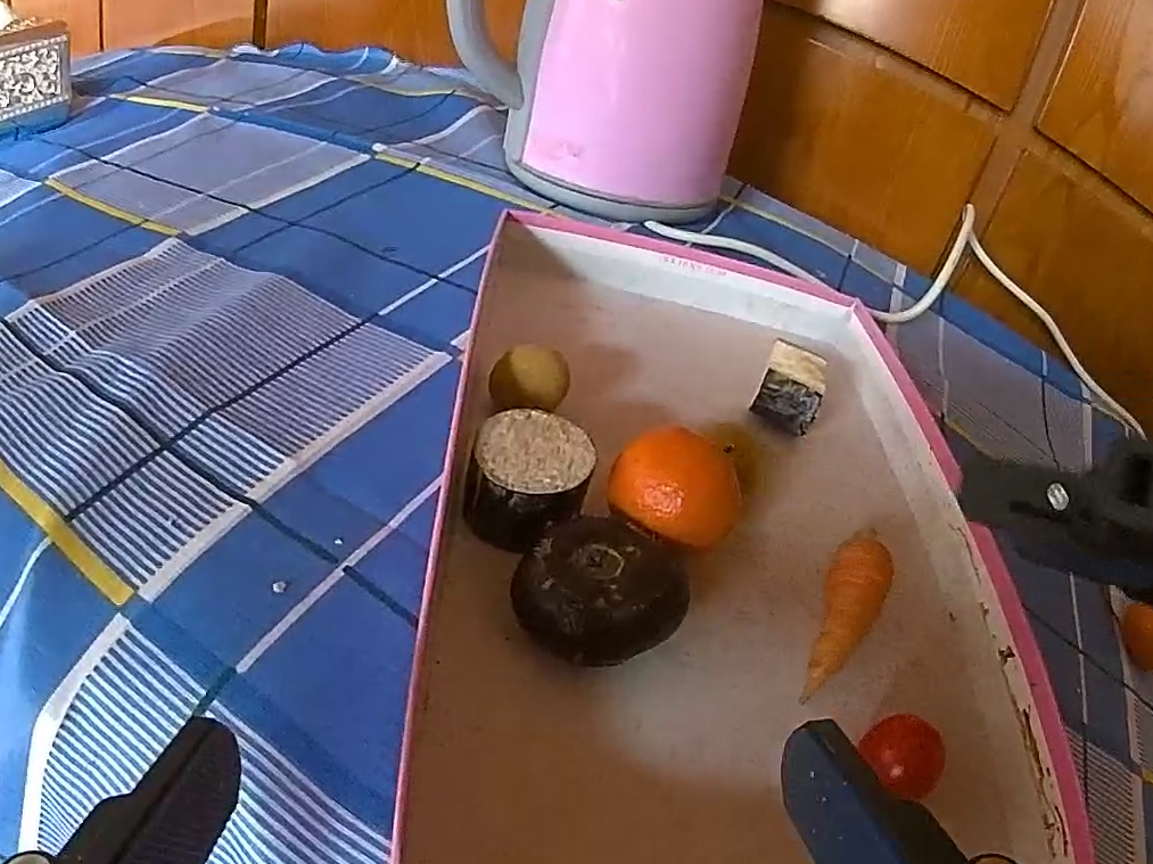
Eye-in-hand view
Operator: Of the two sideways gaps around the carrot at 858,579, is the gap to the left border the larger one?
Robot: Yes.
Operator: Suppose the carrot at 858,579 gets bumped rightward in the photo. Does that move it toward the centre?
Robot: No.
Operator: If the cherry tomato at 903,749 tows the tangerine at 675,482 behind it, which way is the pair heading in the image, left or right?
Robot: Right.
